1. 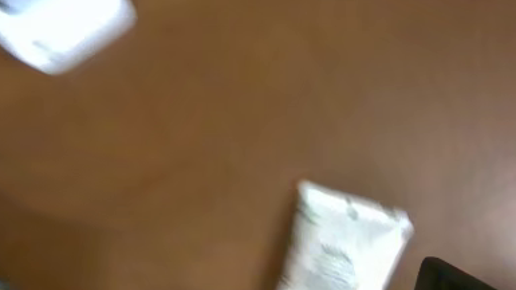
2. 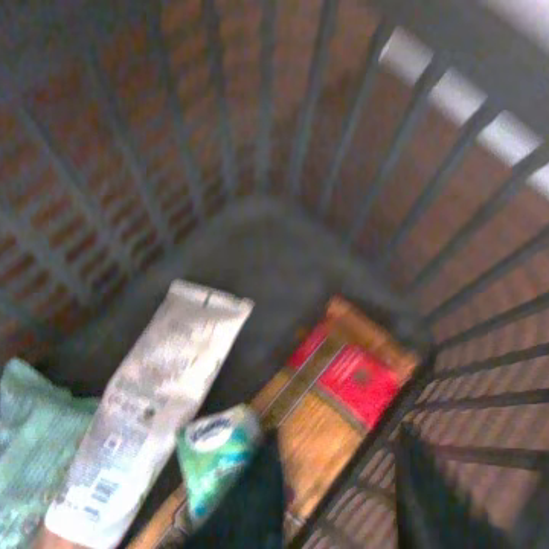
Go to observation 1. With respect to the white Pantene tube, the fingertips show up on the left side of the frame.
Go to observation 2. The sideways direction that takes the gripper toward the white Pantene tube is left.
